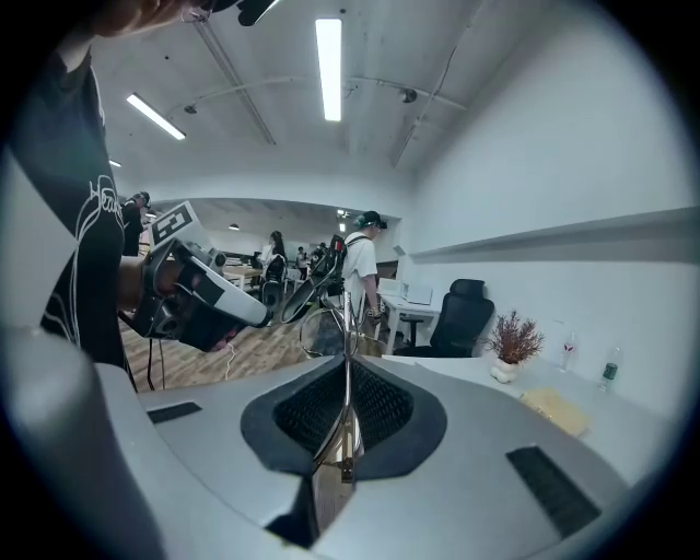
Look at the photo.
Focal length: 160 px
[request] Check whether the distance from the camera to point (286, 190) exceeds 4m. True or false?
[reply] false
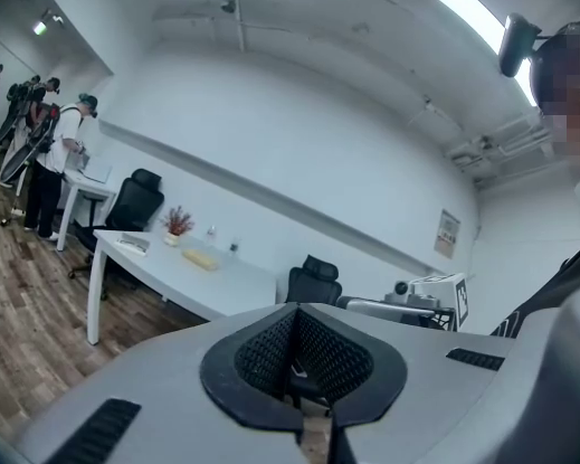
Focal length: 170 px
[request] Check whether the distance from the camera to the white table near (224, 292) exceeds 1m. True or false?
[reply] false
